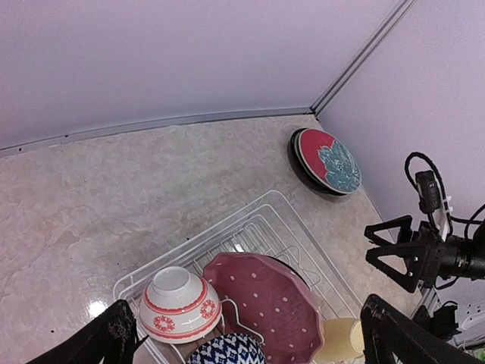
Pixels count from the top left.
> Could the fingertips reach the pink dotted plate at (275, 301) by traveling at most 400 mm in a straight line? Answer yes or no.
Yes.
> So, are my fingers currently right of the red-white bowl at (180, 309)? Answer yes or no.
Yes.
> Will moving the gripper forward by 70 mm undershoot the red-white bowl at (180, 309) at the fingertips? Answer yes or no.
Yes.
